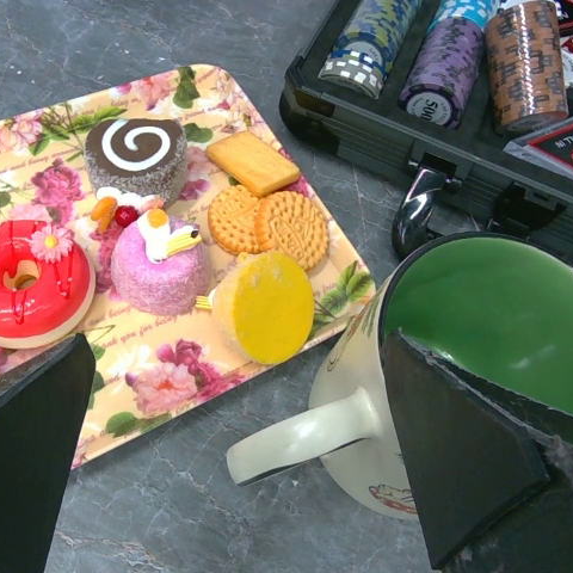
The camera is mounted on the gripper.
(1) In pixel coordinates with the origin at the top-left and y increasing downward, which has the larger y value: the swirl cake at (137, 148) or the green-lined mug? Format: JSON
Solution: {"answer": "the green-lined mug"}
(2) Looking through the camera, which side of the swirl cake does the green-lined mug sit on, right or left? Format: JSON
Solution: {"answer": "right"}
(3) The red donut would fall on which page of a book spread, left or right, if the image is printed as-is? Format: JSON
Solution: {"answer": "left"}
(4) To approach the swirl cake, should a gripper at the image's centre head right or left in the picture? Format: JSON
Solution: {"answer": "left"}
(5) Using top-left origin pixel coordinates, which of the swirl cake or the red donut has the minimum vertical coordinate? Format: JSON
Solution: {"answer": "the swirl cake"}
(6) Which one, the green-lined mug or the orange biscuit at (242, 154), is not the leftmost of the two? Format: JSON
Solution: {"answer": "the green-lined mug"}
